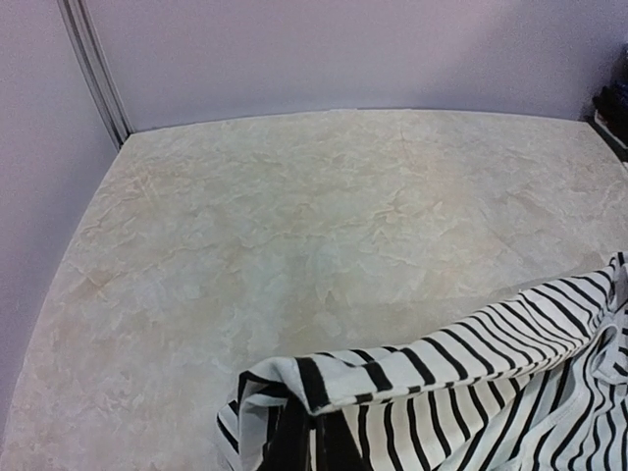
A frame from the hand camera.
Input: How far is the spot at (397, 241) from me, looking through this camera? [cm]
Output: 31.2 centimetres
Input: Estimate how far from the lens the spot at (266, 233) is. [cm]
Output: 33.0 centimetres
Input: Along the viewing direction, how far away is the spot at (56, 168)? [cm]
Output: 36.3 centimetres
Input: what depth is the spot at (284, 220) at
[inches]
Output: 13.4 inches
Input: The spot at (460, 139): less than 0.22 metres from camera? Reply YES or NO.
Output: NO
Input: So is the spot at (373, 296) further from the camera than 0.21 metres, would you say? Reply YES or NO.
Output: YES
